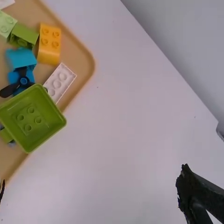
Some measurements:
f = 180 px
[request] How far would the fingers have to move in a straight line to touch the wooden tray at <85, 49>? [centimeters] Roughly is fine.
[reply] 26 cm
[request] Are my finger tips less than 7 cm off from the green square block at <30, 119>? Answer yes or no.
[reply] no
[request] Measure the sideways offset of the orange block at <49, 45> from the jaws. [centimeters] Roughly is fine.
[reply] left 6 cm
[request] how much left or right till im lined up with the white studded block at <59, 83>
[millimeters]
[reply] left 42 mm
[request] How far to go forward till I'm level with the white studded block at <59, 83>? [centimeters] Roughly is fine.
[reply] 20 cm
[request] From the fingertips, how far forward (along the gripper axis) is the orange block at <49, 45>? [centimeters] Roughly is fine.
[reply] 22 cm
